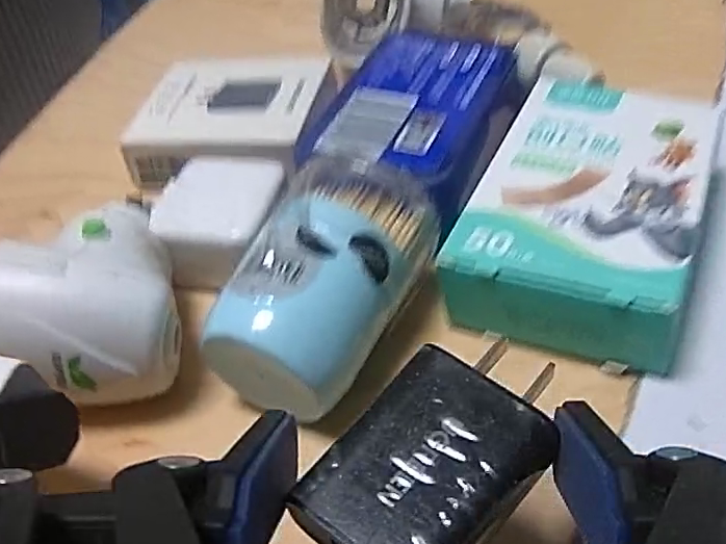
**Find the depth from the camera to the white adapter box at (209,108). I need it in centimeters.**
28.6 centimeters.

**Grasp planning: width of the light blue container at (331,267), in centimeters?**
4.3 centimeters.

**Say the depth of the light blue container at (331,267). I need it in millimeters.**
201 millimeters.

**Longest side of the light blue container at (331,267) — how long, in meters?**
0.078 meters.

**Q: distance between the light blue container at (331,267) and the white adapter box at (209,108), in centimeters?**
11.8 centimeters.

